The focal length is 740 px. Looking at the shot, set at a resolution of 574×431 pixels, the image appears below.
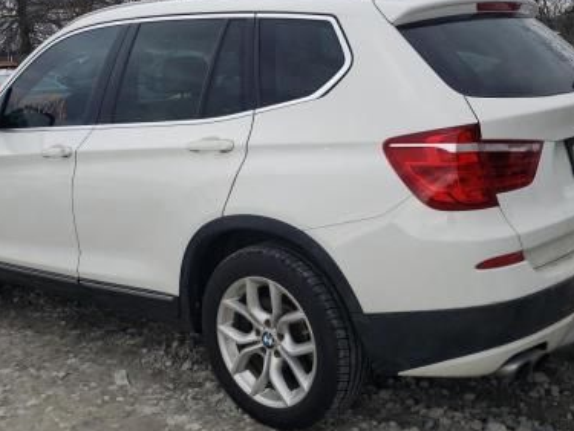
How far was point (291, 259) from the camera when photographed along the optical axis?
2.74 metres

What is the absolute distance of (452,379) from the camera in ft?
11.3

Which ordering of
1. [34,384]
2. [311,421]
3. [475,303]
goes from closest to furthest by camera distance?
[475,303] → [311,421] → [34,384]

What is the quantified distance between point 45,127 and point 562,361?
2.80 meters

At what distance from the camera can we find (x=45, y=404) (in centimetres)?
342

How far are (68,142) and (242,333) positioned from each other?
131 cm

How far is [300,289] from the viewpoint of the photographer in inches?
106

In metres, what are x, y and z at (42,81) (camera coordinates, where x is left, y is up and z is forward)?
(1.30, 0.71, 3.89)

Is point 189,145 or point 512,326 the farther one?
point 189,145

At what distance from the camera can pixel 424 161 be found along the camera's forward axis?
2416mm

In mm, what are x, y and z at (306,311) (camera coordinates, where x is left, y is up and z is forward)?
(-73, -352, 2718)

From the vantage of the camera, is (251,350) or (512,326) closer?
(512,326)

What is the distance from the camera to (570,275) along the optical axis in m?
2.59

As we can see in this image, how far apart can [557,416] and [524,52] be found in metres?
1.51

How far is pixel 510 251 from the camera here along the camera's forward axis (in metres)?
2.42

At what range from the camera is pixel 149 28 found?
3429 millimetres

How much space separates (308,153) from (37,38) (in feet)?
110

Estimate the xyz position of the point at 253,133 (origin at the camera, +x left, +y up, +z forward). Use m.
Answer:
(0.13, 0.32, 2.82)

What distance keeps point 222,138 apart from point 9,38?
34.3m

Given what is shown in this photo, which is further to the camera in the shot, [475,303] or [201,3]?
[201,3]

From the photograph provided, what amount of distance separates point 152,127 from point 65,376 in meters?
1.39

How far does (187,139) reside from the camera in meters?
3.02

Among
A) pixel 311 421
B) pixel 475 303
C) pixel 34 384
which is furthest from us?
pixel 34 384
